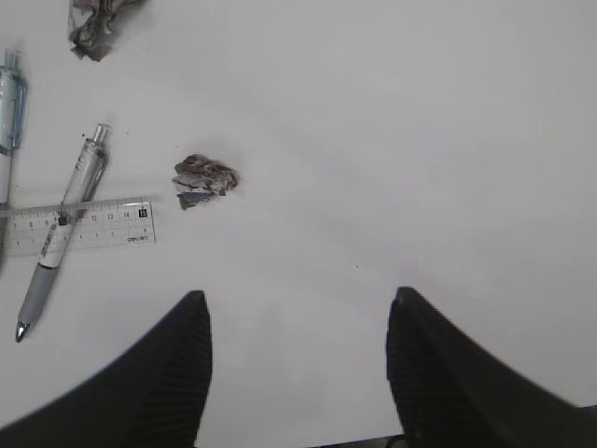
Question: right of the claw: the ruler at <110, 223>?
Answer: No.

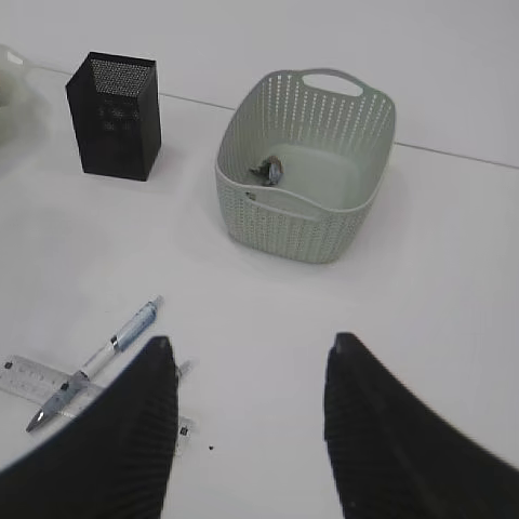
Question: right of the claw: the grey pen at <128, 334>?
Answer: No.

